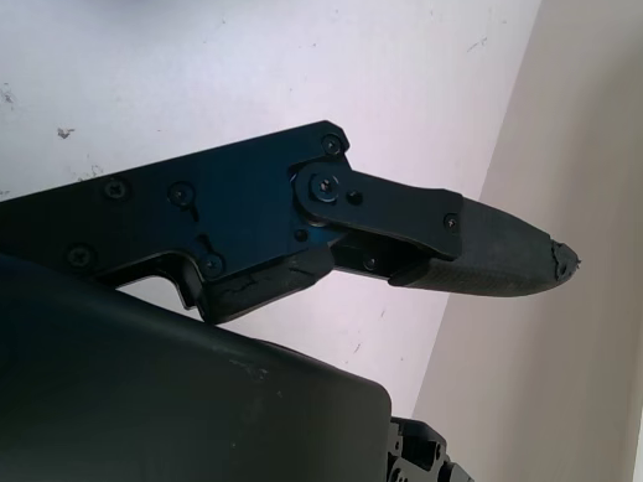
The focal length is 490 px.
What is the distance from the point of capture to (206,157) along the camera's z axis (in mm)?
80

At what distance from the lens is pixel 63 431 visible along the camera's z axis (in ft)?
0.172

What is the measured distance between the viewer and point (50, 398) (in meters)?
0.052

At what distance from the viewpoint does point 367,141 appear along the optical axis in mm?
299

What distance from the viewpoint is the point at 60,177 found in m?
0.167

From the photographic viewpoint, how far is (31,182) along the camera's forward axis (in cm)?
16.2
